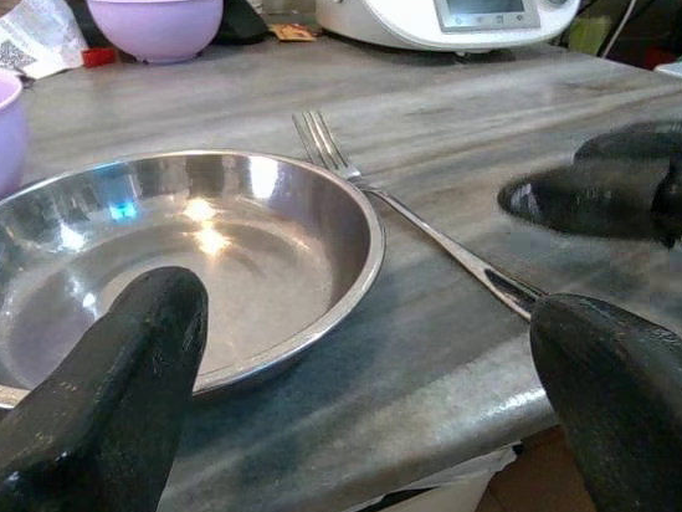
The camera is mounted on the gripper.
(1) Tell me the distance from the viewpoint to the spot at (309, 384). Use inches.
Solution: 6.5 in from the camera.
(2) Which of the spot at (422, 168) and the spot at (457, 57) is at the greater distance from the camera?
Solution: The spot at (457, 57) is further away.
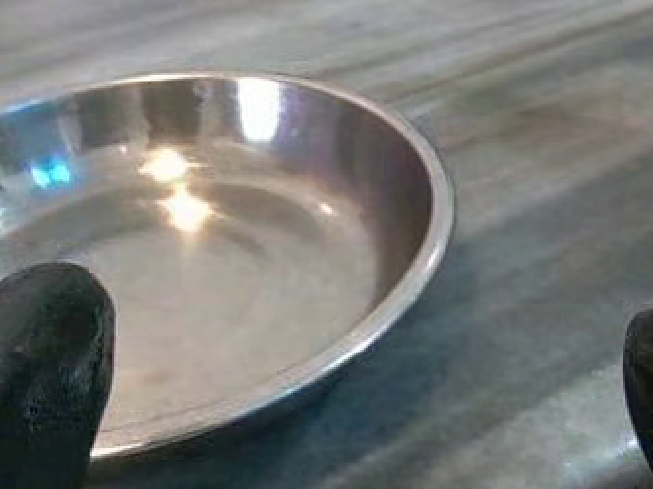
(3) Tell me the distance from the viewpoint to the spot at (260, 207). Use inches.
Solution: 9.1 in from the camera.
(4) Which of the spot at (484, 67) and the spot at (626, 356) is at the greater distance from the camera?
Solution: The spot at (484, 67) is further away.
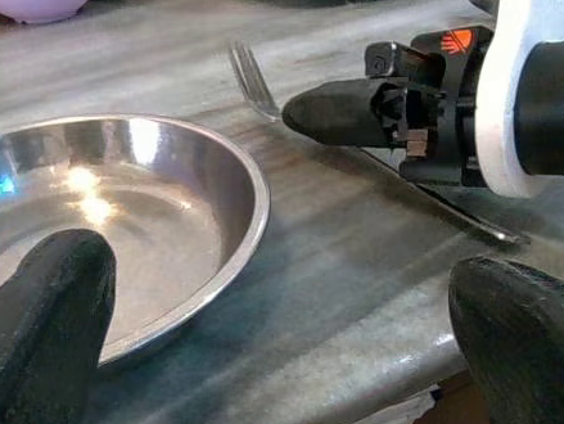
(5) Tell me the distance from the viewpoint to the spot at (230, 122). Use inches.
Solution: 12.1 in from the camera.
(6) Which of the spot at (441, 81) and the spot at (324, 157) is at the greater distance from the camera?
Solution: The spot at (324, 157) is further away.
